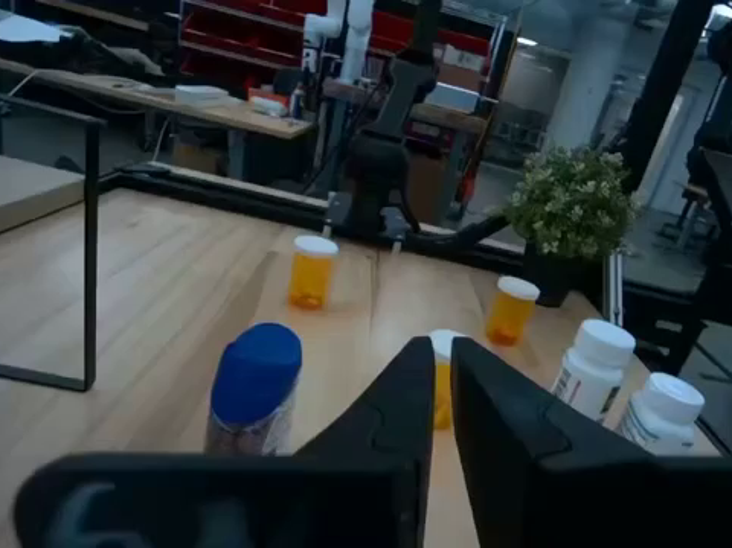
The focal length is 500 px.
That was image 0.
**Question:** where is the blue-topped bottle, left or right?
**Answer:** left

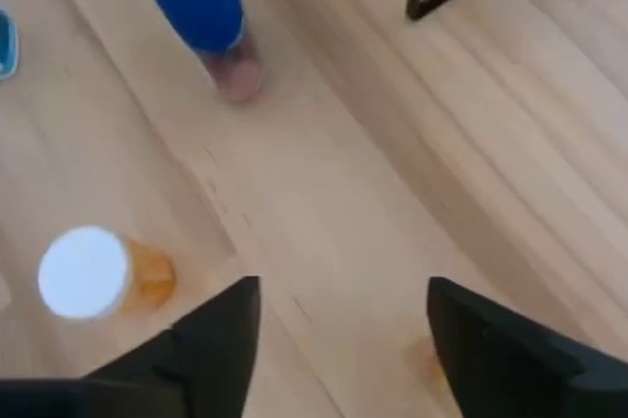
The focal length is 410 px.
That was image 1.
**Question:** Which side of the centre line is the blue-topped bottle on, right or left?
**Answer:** left

